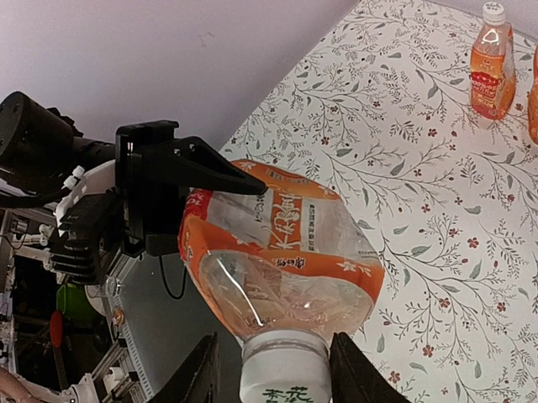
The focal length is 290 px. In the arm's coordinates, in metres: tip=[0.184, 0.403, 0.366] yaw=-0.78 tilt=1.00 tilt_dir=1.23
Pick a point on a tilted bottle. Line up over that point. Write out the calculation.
Tilted bottle: pixel (277, 253)
Where the gripper would land: (274, 346)
Gap right in the image ≈ -0.015 m
Gap up in the image ≈ 0.043 m
Image right, in the arm's axes = (cos(yaw), sin(yaw)) = (cos(-0.78), sin(-0.78)) = (0.711, -0.703)
Image up, in the arm's axes = (-sin(yaw), cos(yaw)) = (0.703, 0.711)
Move = gap right · image right + gap up · image up = -0.015 · (0.711, -0.703) + 0.043 · (0.703, 0.711) = (0.020, 0.041) m
Goal = tip + move = (0.184, 0.403) + (0.020, 0.041) = (0.204, 0.444) m
Distance to move = √(0.020² + 0.041²) = 0.046 m
Lined up to begin with (within 0.02 m)? 0.046 ≥ 0.02, so no
